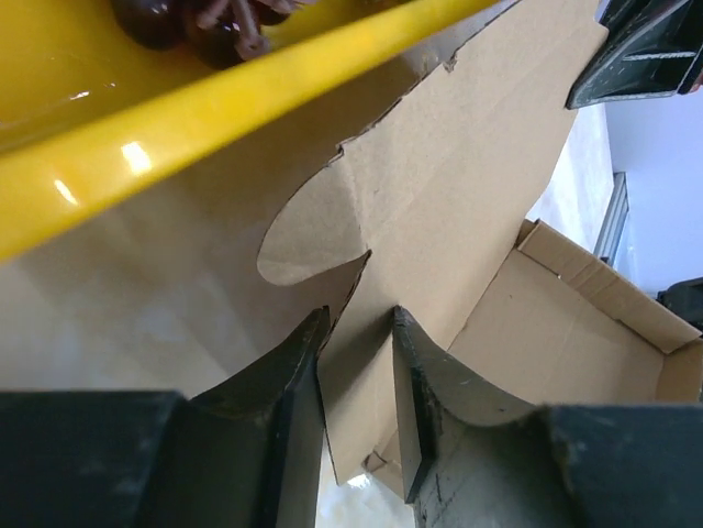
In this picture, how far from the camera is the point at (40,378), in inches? 4.4 inches
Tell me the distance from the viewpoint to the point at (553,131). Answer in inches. 10.5 inches
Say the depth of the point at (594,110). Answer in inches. 22.9 inches
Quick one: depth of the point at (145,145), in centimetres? 7.0 centimetres
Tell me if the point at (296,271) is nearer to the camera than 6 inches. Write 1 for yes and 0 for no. 1
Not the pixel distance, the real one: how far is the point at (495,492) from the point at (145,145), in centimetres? 7.1 centimetres
